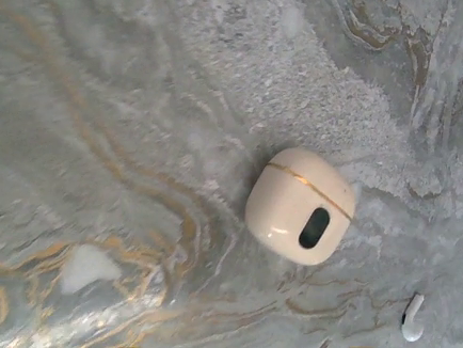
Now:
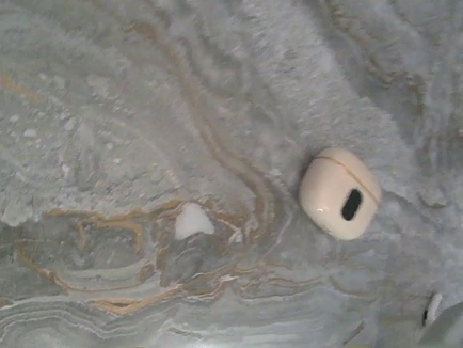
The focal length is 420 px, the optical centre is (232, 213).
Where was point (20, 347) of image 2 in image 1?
out of view
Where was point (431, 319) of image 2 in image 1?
[409, 322]
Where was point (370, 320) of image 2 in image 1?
[337, 337]
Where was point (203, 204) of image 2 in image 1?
[102, 243]
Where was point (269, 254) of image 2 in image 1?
[204, 289]
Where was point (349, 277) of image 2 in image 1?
[312, 294]
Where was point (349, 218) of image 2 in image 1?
[309, 245]
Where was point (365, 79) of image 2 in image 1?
[348, 42]
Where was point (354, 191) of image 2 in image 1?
[318, 210]
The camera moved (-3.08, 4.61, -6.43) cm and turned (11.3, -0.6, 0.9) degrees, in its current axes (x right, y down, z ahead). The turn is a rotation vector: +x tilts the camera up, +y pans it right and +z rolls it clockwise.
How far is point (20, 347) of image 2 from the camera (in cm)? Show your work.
Same point in image 1: out of view, so can't triangulate
Depth ≈ 17.0 cm
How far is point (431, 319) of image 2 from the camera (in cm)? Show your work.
Same point in image 1: (409, 322)
Lens distortion: small
Corrected for the turn = (409, 322) rotated by (-11.3, 0.6, -0.9) degrees = (430, 414)
Disparity in y = 414 - 319 = 95 px
Pixels from centre = 414 - 213 = 201 px
Depth = (focal length · move down - pixels from centre · move ahead) / disparity = (420 · 4.61 - 201 · (-6.43)) / 95 = (1936.2 - (-1292.43)) / 95 = 3228.63 / 95 = 34.0 cm
